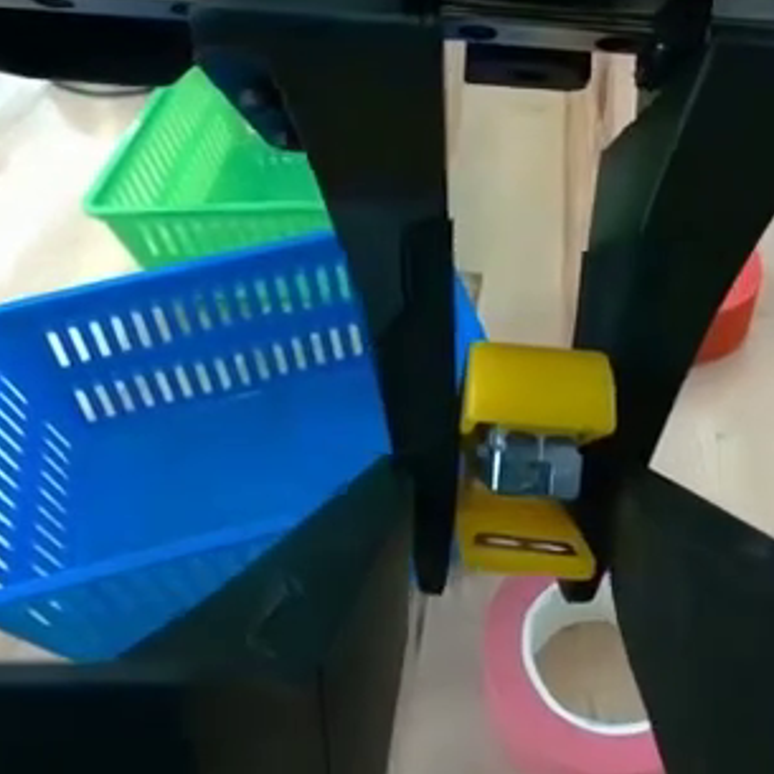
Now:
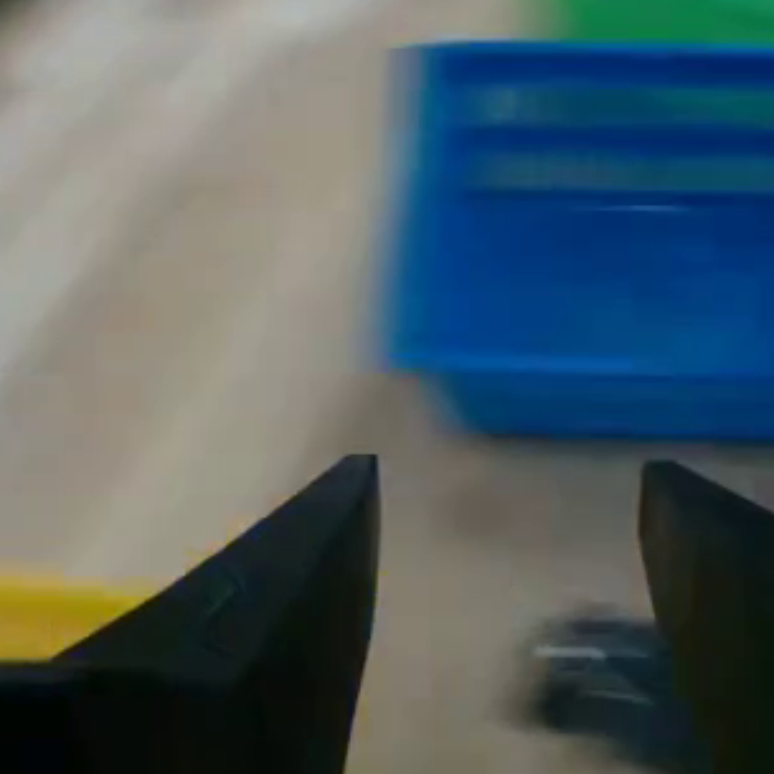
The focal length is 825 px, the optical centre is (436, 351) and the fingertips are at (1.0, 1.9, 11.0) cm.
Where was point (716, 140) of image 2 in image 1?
[271, 328]
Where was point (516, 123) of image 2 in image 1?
[87, 359]
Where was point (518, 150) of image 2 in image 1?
[109, 381]
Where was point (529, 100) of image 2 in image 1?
[91, 337]
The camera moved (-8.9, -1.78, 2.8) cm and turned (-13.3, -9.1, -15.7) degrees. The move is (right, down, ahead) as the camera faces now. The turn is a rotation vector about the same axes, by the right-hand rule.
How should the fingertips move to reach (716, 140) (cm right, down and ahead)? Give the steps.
In image 1: (271, 328)
Lens distortion: small
Corrected for the turn = (271, 328) rotated by (13.3, 9.1, 15.7) degrees = (439, 108)
Parallax in x = 439 − 716 = -277 px
Pixels from centre = 439 − 436 = 3 px
Depth = (focal length × move right − pixels from centre × move ahead) / parallax = (825 × (-8.9) − 3 × 2.8) / (-277) = (-7342.5 − 8.4) / (-277) = -7350.9 / (-277) = 26.5 cm
Right of the camera = (x − centre x) × depth / focal length = (716 − 436) × 26.5 / 825 = 9.0 cm
Down from the camera = (y − centre y) × depth / focal length = (140 − 351) × 26.5 / 825 = -6.8 cm
From the fingertips = (right, down, depth) − fingertips = (9.0, -6.8, 26.5) − (1.0, 1.9, 11.0) = (8.0, -8.7, 15.5) cm
Is that point where the fingertips would close? no
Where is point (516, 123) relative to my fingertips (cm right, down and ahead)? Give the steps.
In image 1: (87, 359)
Lens distortion: small
Corrected for the turn = (87, 359) rotated by (13.3, 9.1, 15.7) degrees = (259, 94)
Parallax in x = 259 − 516 = -257 px
Pixels from centre = 259 − 436 = -177 px
Depth = (focal length × move right − pixels from centre × move ahead) / parallax = (825 × (-8.9) − (-177) × 2.8) / (-257) = (-7342.5 − (-495.6)) / (-257) = -6846.9 / (-257) = 26.6 cm
Right of the camera = (x − centre x) × depth / focal length = (516 − 436) × 26.6 / 825 = 2.6 cm
Down from the camera = (y − centre y) × depth / focal length = (123 − 351) × 26.6 / 825 = -7.4 cm
From the fingertips = (right, down, depth) − fingertips = (2.6, -7.4, 26.6) − (1.0, 1.9, 11.0) = (1.6, -9.3, 15.6) cm
Is that point where the fingertips would close? no
